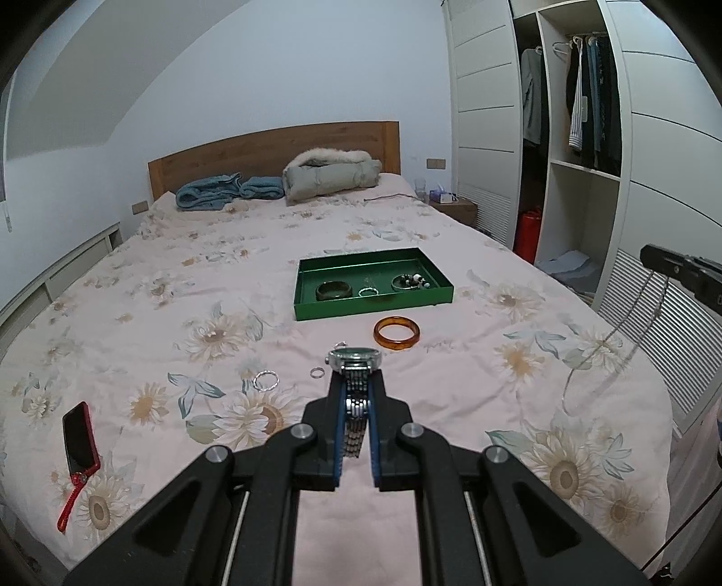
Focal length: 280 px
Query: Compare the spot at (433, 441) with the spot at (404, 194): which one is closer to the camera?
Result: spot at (433, 441)
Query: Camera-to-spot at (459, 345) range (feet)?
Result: 1.4
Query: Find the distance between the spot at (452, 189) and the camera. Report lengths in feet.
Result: 6.7
